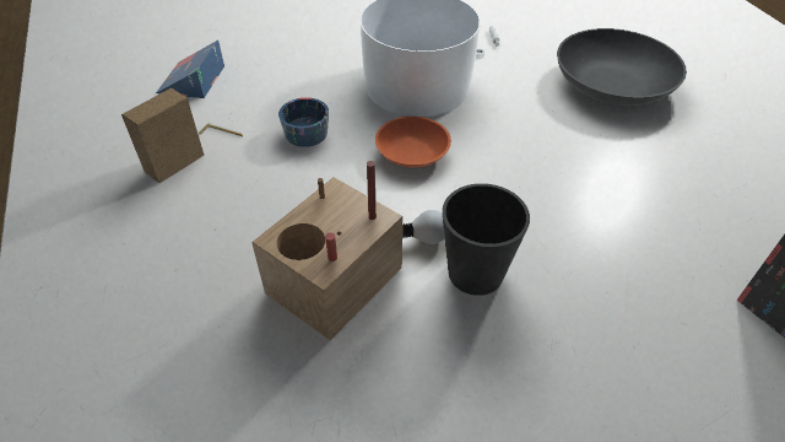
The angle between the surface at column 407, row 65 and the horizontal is 89 deg.
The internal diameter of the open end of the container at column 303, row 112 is 4.8 cm.
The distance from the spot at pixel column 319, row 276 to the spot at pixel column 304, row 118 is 28.0 cm.
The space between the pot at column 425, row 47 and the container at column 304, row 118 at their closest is 6.5 cm.
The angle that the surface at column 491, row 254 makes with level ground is 82 deg.
